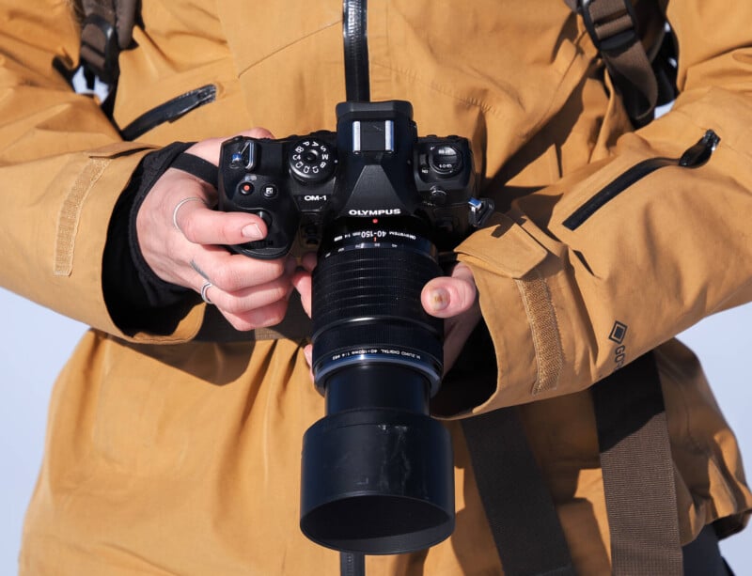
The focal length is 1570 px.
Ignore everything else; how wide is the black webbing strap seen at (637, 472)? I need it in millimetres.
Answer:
38 mm
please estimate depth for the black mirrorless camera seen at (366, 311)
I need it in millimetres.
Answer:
772 mm
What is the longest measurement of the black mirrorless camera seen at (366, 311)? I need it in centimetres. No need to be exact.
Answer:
22 cm
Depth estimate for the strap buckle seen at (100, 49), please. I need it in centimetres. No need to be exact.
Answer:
98 cm
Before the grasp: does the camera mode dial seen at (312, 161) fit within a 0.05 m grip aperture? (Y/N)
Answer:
Y
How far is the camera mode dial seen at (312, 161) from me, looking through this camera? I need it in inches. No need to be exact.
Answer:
31 in
